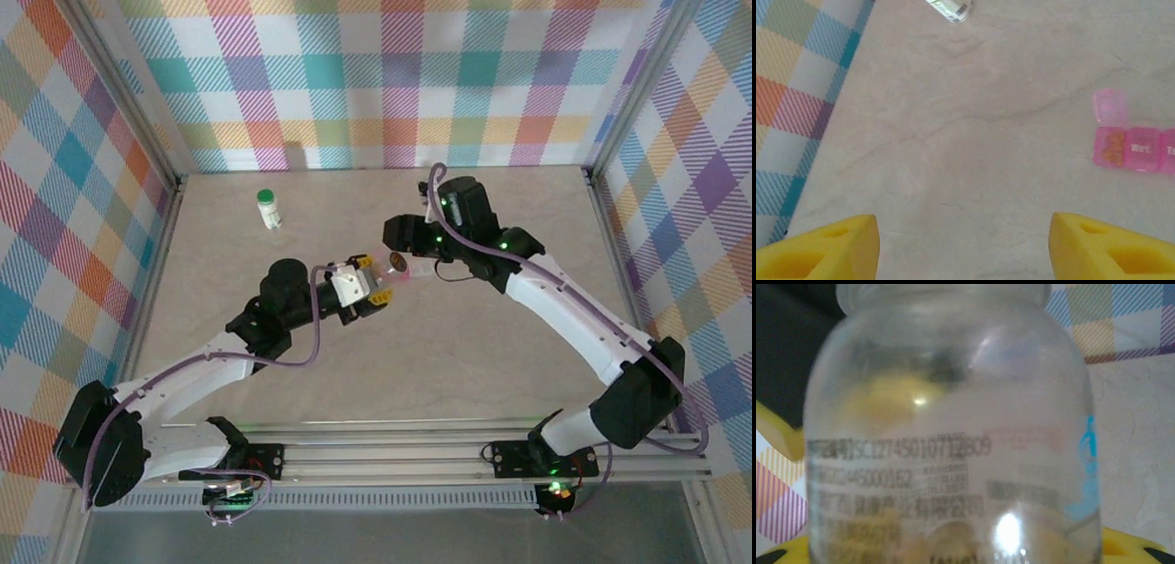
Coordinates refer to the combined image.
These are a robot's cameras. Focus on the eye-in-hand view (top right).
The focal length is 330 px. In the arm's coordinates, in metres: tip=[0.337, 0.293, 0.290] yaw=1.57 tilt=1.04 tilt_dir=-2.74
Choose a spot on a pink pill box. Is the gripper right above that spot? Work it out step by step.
Pink pill box: pixel (1149, 151)
Spot straight below the gripper: (1129, 253)
Error right in the image ~ 0.039 m
Error up in the image ~ 0.082 m
Image right, in the arm's axes = (cos(yaw), sin(yaw)) = (cos(1.57), sin(1.57)) = (0.001, 1.000)
Image up, in the arm's axes = (-sin(yaw), cos(yaw)) = (-1.000, 0.001)
Move = error right * image right + error up * image up = 0.039 * (0.001, 1.000) + 0.082 * (-1.000, 0.001) = (-0.082, 0.039) m
Goal = tip + move = (0.337, 0.293) + (-0.082, 0.039) = (0.255, 0.332) m
Distance to move = sqrt((-0.082)**2 + 0.039**2) = 0.091 m
Lined up (within 0.02 m)? 0.091 >= 0.02, so no
